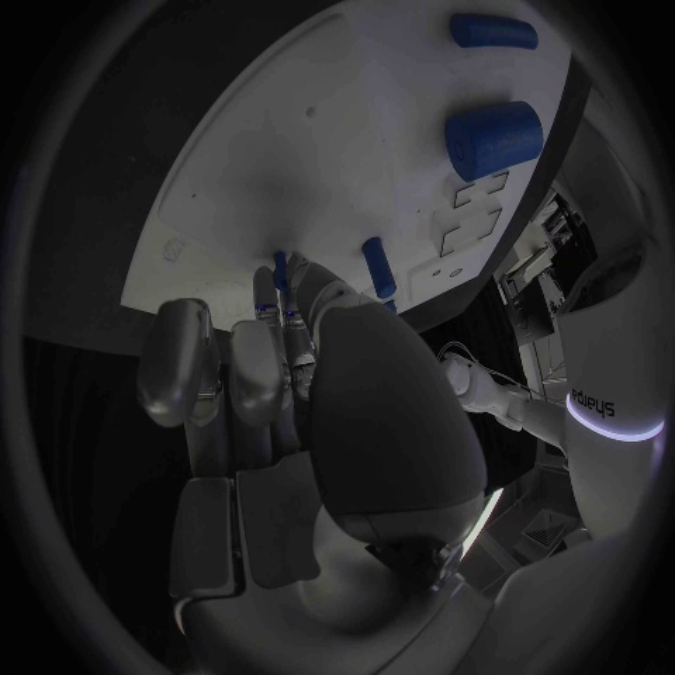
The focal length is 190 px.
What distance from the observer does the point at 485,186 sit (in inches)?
4.13

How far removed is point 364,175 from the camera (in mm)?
88

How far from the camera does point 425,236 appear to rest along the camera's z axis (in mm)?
173

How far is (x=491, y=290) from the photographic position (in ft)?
3.49

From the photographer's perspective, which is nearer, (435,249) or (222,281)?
(222,281)

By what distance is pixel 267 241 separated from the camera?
10.8 cm

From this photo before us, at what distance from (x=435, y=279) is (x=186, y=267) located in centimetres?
30.3

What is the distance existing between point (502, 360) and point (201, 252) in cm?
154.5

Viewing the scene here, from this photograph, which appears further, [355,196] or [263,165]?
[355,196]

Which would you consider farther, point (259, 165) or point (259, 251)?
point (259, 251)

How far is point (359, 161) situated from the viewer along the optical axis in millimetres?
81

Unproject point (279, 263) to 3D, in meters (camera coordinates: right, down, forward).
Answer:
(-0.035, -0.039, 0.120)

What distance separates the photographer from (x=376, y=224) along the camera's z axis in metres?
0.12

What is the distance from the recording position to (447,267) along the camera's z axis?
0.23 m

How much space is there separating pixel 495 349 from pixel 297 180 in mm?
1485

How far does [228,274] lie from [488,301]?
1.52 meters

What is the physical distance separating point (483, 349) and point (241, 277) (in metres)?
1.45

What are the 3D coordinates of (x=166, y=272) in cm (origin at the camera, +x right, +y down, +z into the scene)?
(-12.5, -3.9, 10.7)

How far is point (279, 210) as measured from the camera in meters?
0.09

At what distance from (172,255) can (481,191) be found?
239mm

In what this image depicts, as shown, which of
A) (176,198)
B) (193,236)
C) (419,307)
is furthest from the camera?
(419,307)

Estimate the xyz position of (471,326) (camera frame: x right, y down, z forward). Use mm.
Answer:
(973, -56, 1114)

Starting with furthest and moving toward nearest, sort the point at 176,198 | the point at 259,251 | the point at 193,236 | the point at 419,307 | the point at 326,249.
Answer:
the point at 419,307
the point at 326,249
the point at 259,251
the point at 193,236
the point at 176,198
